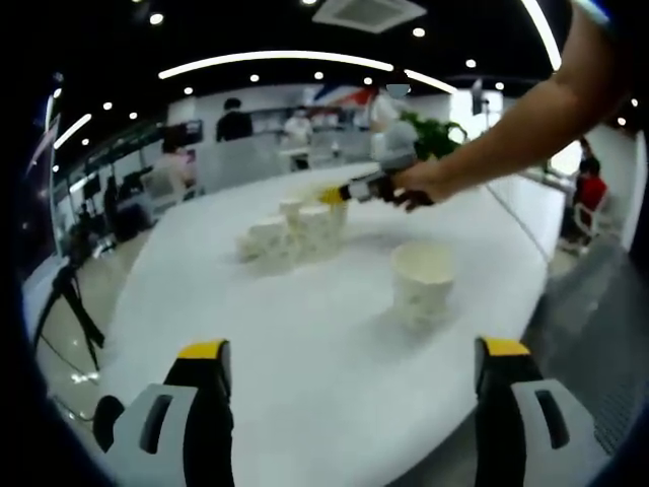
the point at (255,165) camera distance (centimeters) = 102.1
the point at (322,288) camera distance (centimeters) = 29.9
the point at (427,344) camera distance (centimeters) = 20.7
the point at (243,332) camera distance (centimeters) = 22.7
